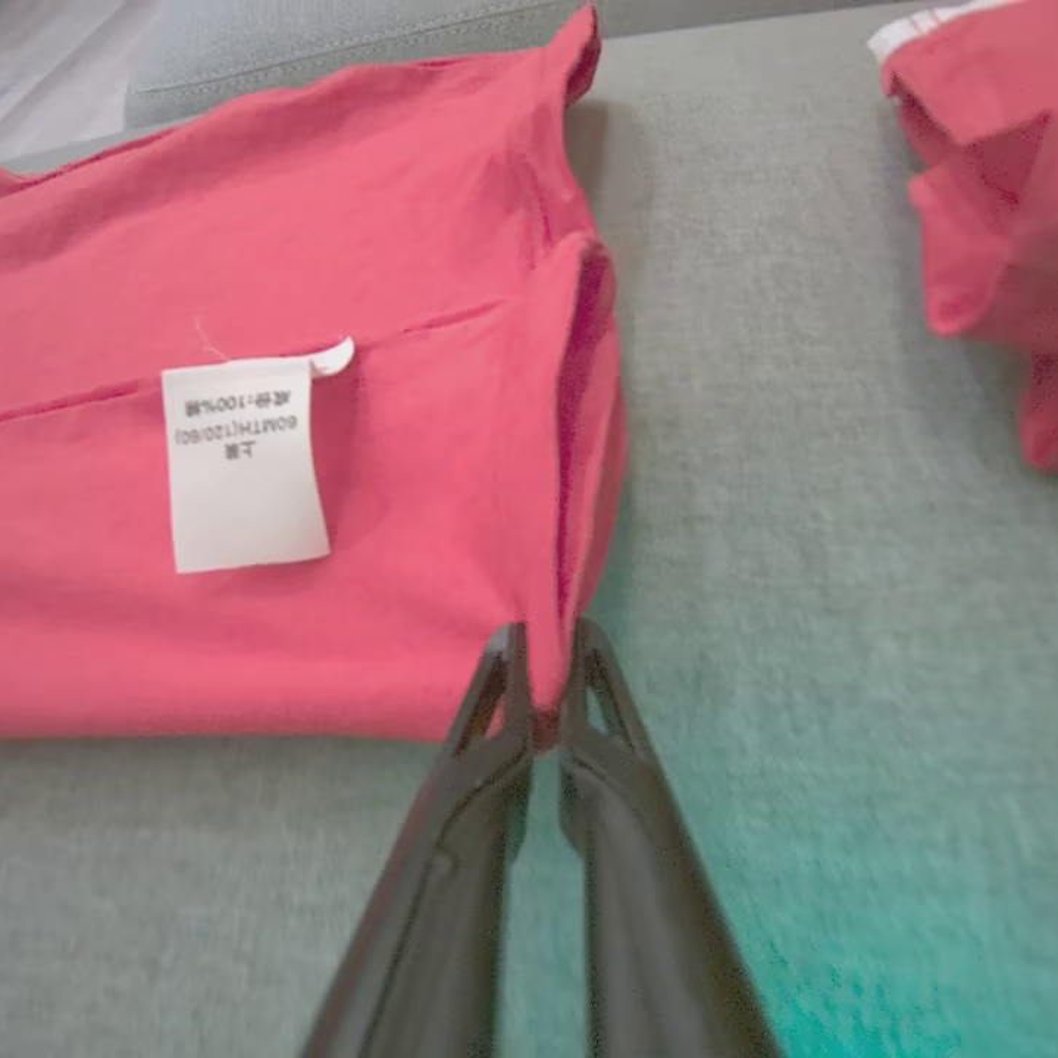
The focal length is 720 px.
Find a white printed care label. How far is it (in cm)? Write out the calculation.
Pixel: (247, 501)
Endpoints: (257, 359), (270, 563)
Size in pixels = sqrt((270 - 257)^2 + (563 - 359)^2) = 204 px
Real size: about 3.6 cm
Distance = focal length * real size / size in pixels = 720 * 3.6 / 204 = 12.7 cm
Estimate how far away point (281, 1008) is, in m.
0.10
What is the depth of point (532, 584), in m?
0.11
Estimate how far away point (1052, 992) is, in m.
0.09
